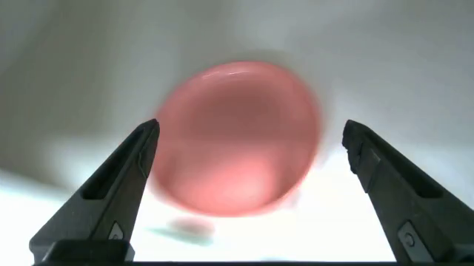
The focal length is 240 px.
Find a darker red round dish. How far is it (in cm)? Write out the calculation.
Location: (237, 137)
Edges: (233, 216), (242, 61)
Span in the image = √((242 − 233)² + (216 − 61)²) = 155 px
Physical span ≈ 14.4 cm
Distance = focal length × physical span ÷ span in the image = 240 × 14.4 ÷ 155 = 22.3 cm
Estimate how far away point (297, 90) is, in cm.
21.3
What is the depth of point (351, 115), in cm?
20.0
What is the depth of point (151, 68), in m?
0.298
